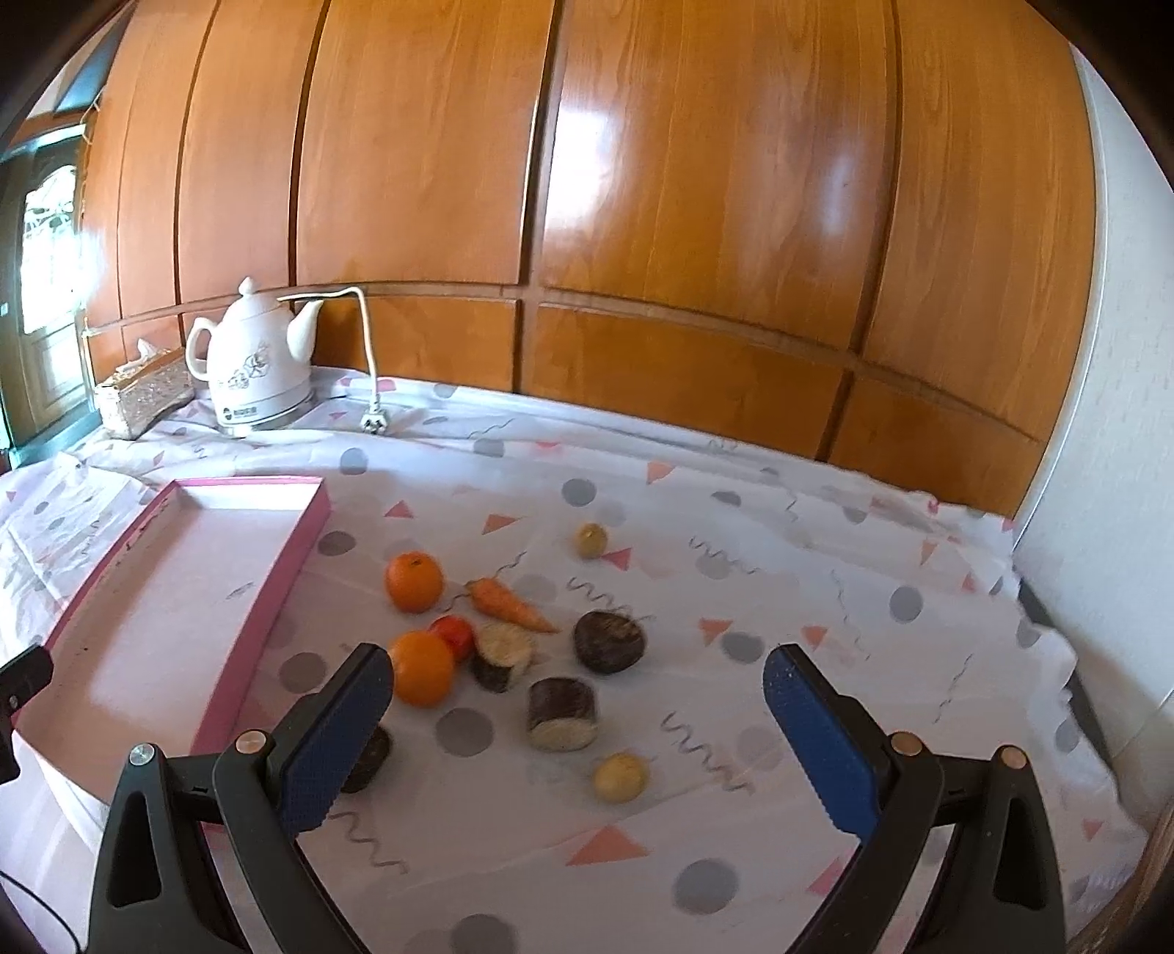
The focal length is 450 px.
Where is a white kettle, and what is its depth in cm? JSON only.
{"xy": [254, 369], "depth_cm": 43.0}
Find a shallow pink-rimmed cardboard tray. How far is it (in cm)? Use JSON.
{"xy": [226, 531], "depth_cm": 30.4}
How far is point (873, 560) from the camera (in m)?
0.379
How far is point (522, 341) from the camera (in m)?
0.520
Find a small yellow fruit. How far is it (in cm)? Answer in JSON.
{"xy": [621, 776], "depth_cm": 18.5}
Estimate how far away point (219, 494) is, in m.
0.325
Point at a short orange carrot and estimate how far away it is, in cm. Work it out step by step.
Location: (495, 597)
Edge pixels: (468, 583), (548, 633)
Size in the image = √((548 - 468)² + (633 - 583)²) = 94 px
Actual size ≈ 6.2 cm
Depth = focal length · actual size / size in the image = 450 · 6.2 / 94 = 29.7 cm
